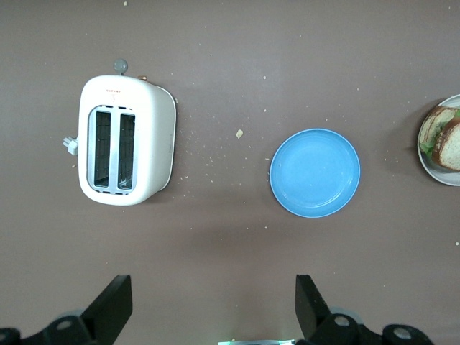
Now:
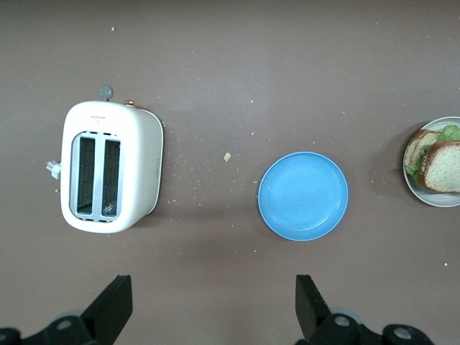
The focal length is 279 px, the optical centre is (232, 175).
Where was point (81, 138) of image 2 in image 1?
[97, 112]
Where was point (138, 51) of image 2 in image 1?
[150, 26]
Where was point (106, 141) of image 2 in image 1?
[121, 115]
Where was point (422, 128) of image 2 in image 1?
[439, 104]
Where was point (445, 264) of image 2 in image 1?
[457, 244]
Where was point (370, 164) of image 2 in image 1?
[383, 142]
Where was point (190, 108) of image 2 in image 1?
[202, 84]
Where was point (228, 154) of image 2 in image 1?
[240, 131]
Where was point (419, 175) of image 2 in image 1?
[434, 153]
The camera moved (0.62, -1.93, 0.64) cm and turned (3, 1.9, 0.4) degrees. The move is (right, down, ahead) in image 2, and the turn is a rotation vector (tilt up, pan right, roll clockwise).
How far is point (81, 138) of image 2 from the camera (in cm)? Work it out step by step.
Same point in image 1: (97, 112)
Lens distortion: small
With the camera's turn undone = (97, 112) rotated by (-3, -1.9, -0.4) degrees = (86, 127)
Shift in y = 127 - 138 = -11 px
Pixels from centre = 127 - 175 = -48 px
Depth = (focal length * move down - pixels from centre * move ahead) / shift = (279 * (-1.93) - (-48) * 0.64) / (-11) = (-538.47 - (-30.72)) / (-11) = -507.75 / (-11) = 46.2 cm
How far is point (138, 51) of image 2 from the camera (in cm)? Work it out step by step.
Same point in image 1: (150, 26)
Lens distortion: small
With the camera's turn undone = (150, 26) rotated by (-3, -1.9, -0.4) degrees = (141, 43)
Shift in y = 43 - 51 = -8 px, too small to triangulate
Depth ≈ 58.7 cm
